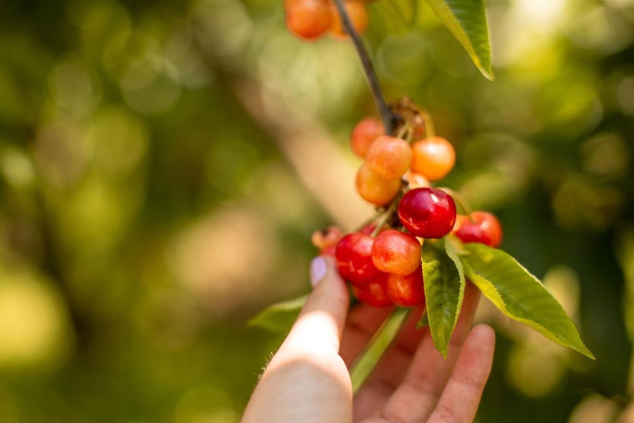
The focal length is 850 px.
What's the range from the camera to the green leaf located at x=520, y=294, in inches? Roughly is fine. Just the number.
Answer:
11
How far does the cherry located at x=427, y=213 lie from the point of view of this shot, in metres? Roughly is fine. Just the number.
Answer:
0.28
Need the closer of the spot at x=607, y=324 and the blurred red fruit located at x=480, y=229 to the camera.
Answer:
blurred red fruit located at x=480, y=229
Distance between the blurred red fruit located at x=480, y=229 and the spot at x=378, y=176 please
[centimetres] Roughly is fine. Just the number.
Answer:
4
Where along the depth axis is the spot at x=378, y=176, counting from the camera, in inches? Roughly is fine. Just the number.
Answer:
12
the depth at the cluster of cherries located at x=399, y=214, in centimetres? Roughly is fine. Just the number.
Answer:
29
